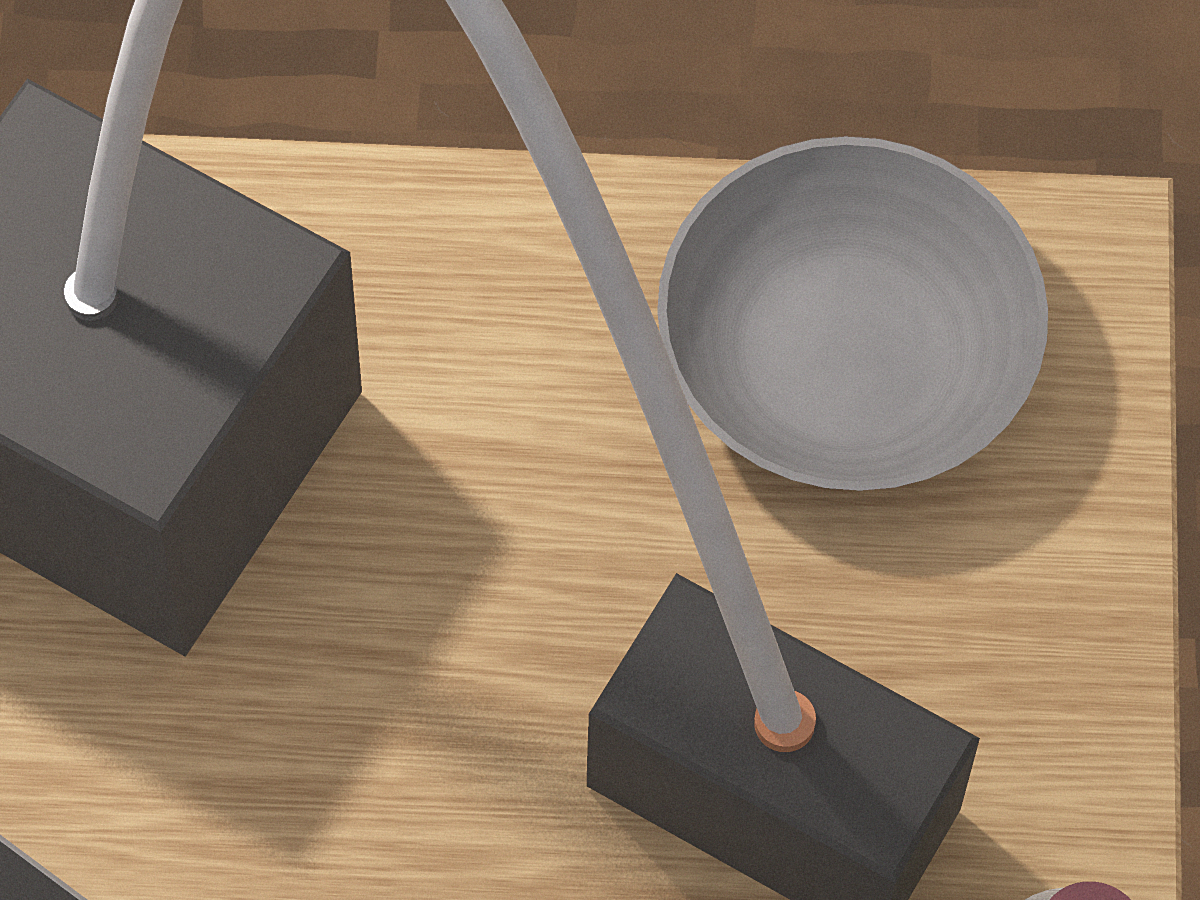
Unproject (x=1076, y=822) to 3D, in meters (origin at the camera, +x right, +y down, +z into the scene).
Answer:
(0.150, 0.117, 1.405)

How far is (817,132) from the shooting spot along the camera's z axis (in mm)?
2316

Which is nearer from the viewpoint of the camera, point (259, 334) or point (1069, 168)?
point (259, 334)

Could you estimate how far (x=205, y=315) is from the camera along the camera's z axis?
135.3 cm

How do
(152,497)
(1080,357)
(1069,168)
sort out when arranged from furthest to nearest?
1. (1069,168)
2. (1080,357)
3. (152,497)

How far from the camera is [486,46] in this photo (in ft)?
3.752

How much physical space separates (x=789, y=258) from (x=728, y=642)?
0.575ft

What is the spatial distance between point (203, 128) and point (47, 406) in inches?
38.77

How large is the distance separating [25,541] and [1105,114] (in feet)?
3.400

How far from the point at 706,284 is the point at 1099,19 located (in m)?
0.929

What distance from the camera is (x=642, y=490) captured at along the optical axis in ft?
4.753

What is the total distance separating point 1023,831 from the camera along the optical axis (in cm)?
140.4

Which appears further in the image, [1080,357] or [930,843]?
[1080,357]

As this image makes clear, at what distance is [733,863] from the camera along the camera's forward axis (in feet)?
4.565

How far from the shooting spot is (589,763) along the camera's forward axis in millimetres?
1385

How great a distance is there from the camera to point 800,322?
146.9 centimetres

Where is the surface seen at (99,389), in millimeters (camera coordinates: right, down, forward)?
(-151, -18, 1342)

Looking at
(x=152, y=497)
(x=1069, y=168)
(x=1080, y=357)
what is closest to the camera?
(x=152, y=497)

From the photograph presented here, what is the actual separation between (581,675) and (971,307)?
0.590ft

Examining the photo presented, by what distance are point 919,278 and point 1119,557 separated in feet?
0.379

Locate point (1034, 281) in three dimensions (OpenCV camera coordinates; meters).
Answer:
(0.141, -0.055, 1.444)

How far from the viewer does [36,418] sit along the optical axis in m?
1.338
